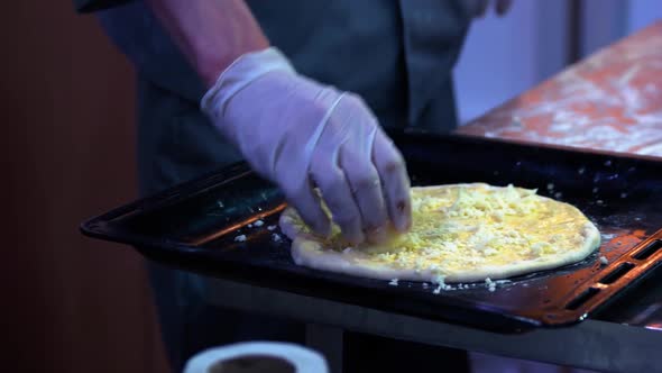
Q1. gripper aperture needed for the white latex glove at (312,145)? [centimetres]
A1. 9.2 centimetres

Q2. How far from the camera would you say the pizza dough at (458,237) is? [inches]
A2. 45.8 inches

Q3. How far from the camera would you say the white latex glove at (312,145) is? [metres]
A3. 1.115 metres

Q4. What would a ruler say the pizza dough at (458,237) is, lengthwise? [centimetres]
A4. 24.0 centimetres

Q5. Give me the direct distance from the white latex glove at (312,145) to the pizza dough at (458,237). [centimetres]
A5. 14.6 centimetres

